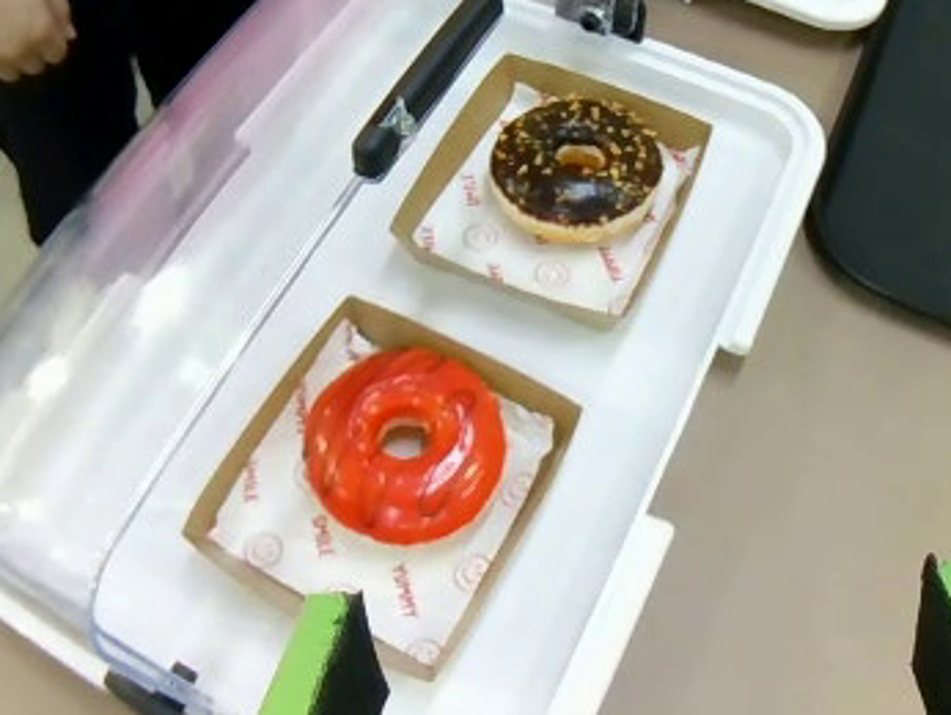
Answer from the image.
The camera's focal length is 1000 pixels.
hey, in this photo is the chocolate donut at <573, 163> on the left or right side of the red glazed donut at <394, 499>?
right
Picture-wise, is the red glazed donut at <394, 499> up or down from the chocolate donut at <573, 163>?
down
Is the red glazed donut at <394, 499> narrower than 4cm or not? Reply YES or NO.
NO
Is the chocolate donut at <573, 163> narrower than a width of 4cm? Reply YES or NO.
NO
